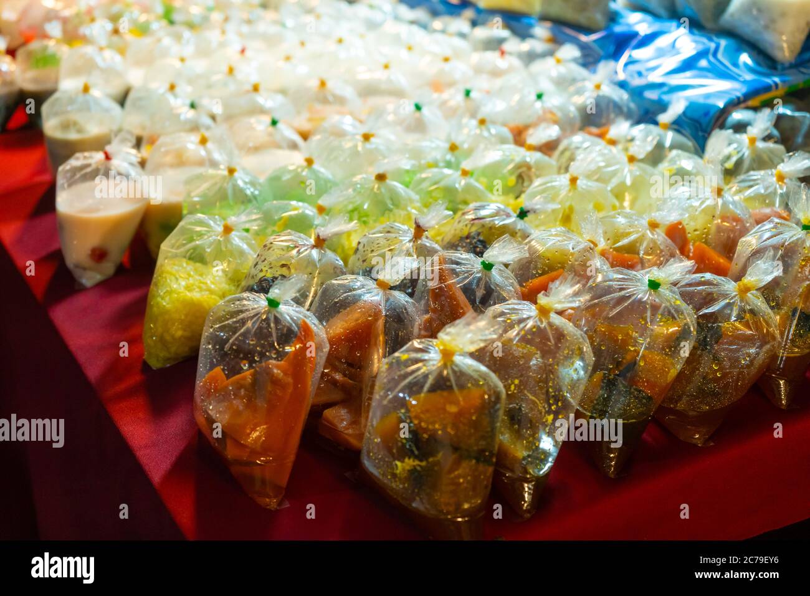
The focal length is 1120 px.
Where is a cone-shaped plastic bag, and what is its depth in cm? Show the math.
Pixel: (535, 387)
Opposite edges: (519, 513), (556, 281)
Apparent size = sqrt((556 - 519)^2 + (513 - 281)^2) = 235 px
Physical size ≈ 16.5 cm
Depth = focal length * physical size / apparent size = 1120 * 16.5 / 235 = 78.6 cm
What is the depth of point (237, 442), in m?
0.80
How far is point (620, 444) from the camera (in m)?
0.83
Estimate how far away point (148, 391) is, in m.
0.92
